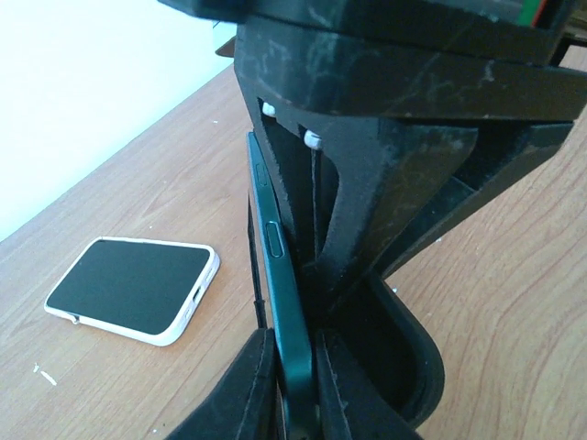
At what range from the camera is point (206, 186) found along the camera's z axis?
13.63 inches

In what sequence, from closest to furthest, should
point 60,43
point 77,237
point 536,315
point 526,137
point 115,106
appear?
point 526,137 < point 536,315 < point 77,237 < point 60,43 < point 115,106

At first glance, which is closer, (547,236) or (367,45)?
(367,45)

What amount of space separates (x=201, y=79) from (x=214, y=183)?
293 mm

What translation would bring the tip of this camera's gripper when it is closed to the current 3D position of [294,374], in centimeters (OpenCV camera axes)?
(0.0, -0.2, -1.8)

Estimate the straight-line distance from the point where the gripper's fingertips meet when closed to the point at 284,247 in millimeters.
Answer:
28

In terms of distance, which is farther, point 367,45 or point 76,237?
point 76,237

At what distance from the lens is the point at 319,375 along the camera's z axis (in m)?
0.071

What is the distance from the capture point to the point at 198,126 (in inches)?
17.81

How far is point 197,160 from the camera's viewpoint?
1.277 feet

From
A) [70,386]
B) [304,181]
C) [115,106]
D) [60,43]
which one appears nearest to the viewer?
[304,181]

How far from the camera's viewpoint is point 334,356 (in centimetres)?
7.5

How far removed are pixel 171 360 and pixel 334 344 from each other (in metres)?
0.173

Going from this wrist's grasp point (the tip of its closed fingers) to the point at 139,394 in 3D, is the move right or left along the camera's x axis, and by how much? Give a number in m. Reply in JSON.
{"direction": "left", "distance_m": 0.091}

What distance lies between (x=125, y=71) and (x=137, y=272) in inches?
13.19

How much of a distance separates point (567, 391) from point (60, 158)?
1.760ft

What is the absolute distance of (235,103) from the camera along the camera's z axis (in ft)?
1.509

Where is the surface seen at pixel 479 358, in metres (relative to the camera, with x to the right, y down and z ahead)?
(0.085, 0.062, 0.160)

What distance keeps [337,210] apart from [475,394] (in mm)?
127

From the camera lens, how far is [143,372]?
223mm

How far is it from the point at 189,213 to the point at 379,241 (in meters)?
0.271

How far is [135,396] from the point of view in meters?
0.213

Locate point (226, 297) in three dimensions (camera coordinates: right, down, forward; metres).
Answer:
(-0.043, 0.051, 0.240)

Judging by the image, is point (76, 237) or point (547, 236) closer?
point (547, 236)

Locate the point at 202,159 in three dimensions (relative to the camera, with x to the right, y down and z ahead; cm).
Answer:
(-9.5, -6.7, 38.7)

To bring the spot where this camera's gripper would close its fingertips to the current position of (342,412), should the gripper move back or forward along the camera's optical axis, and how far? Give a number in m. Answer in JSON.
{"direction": "back", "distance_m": 0.039}

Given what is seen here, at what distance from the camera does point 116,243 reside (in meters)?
0.311
